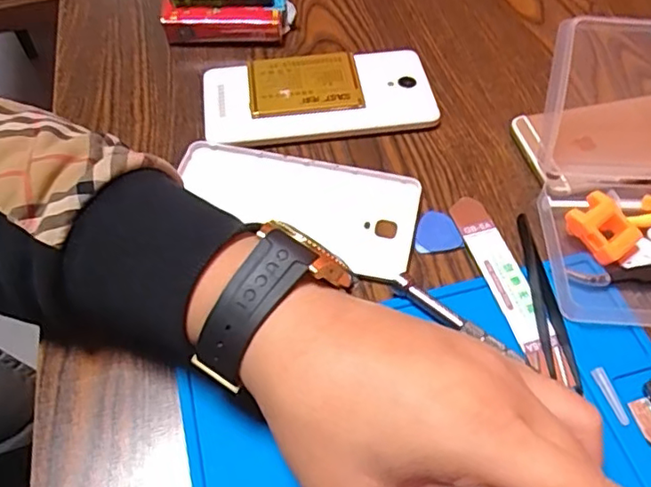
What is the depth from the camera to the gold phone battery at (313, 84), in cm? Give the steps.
Opposite edges: (249, 90), (359, 80)
True size across the view ~ 7.4 cm
Apparent size = sqrt((359 - 249)**2 + (90 - 80)**2) = 110 px
Focal length ~ 590 px
Depth = focal length * true size / apparent size = 590 * 7.4 / 110 = 39.7 cm
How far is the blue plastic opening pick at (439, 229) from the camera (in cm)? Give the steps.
Opposite edges: (414, 241), (463, 241)
True size across the view ~ 2.8 cm
Apparent size = 463 - 414 = 49 px
Depth = focal length * true size / apparent size = 590 * 2.8 / 49 = 33.7 cm
